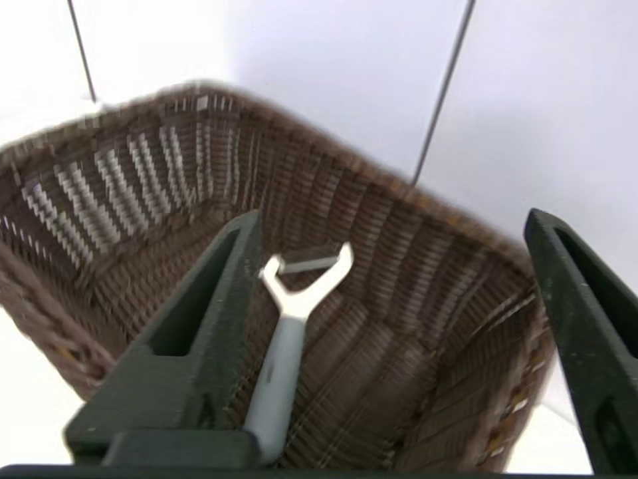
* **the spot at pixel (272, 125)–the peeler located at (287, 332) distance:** 15.2 centimetres
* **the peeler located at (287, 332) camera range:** 25.5 centimetres
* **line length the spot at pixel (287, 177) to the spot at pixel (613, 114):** 20.8 centimetres
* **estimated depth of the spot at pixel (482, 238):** 25.1 centimetres
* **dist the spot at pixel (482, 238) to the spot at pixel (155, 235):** 23.7 centimetres
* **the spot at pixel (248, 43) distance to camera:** 32.3 centimetres
